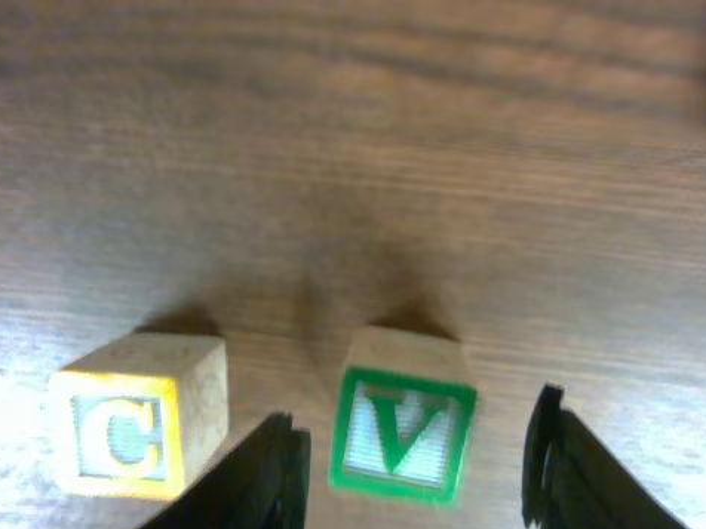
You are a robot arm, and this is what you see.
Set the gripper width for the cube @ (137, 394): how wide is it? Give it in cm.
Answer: 4.1
